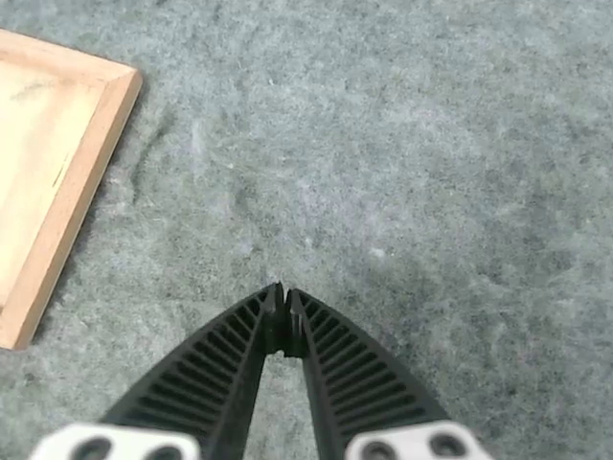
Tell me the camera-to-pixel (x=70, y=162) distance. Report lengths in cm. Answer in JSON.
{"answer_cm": 17.8}
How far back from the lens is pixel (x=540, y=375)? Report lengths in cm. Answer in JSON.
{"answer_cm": 17.3}
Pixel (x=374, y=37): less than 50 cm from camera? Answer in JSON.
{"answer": true}
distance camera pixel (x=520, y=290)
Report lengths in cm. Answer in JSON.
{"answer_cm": 18.1}
